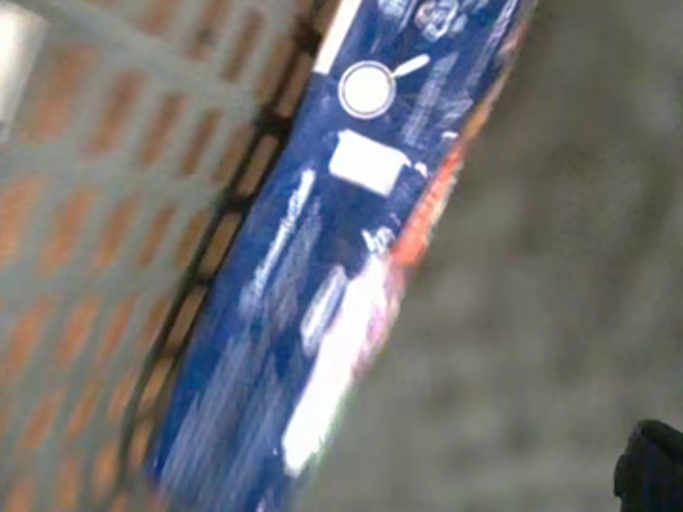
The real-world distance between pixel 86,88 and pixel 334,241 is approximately 0.090 m.
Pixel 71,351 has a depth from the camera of 0.187 m.
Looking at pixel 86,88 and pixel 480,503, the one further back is pixel 480,503.
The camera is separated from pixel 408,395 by 0.264 m.
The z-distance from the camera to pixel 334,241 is 0.202 m.
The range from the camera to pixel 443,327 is 0.261 m.
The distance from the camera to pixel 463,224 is 0.259 m.
